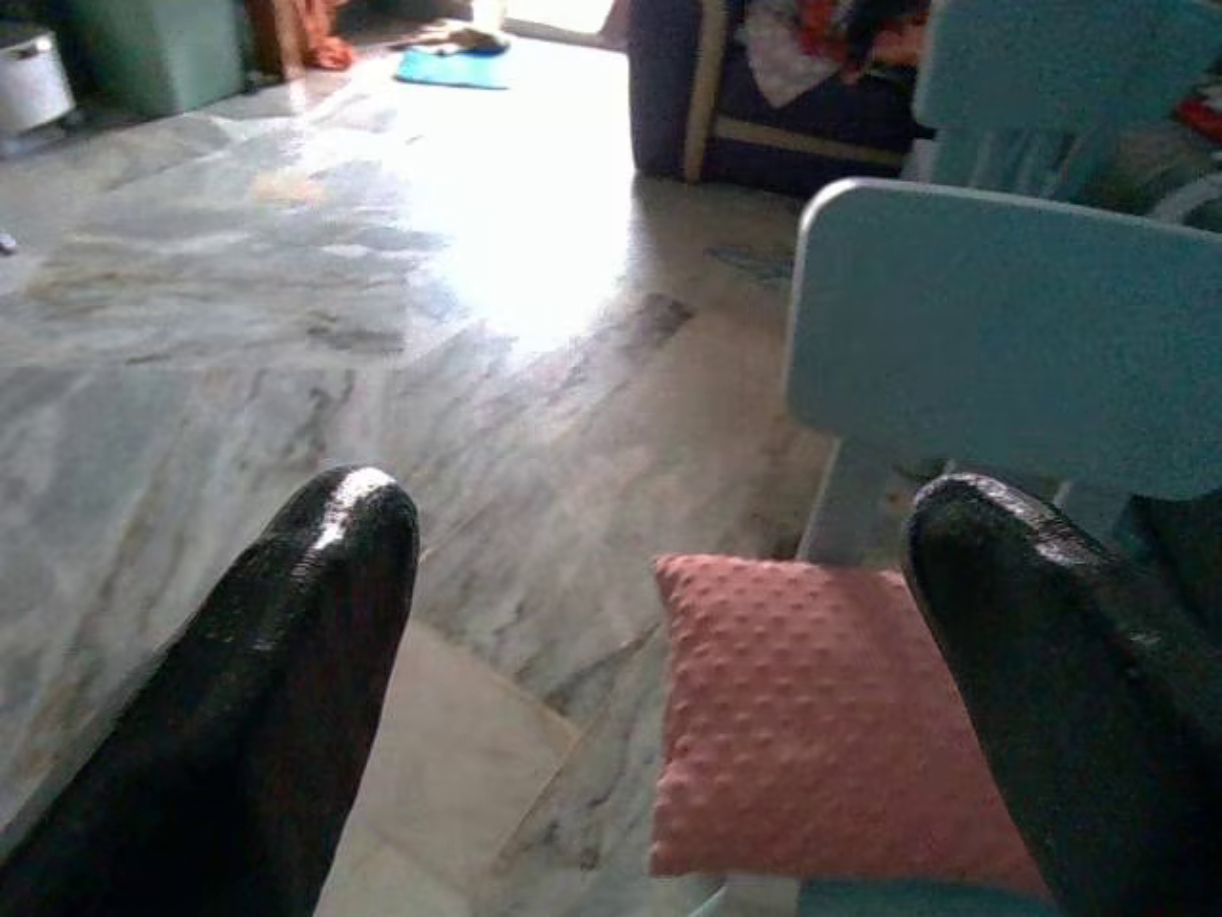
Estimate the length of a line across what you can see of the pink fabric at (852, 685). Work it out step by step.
Actual size ≈ 23.7 cm
Edges: (843, 875), (858, 570)
Size in the image = √((858 - 843)² + (875 - 570)²) = 305 px
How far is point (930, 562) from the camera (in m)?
0.100
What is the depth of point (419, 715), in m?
0.937
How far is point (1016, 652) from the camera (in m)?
0.080
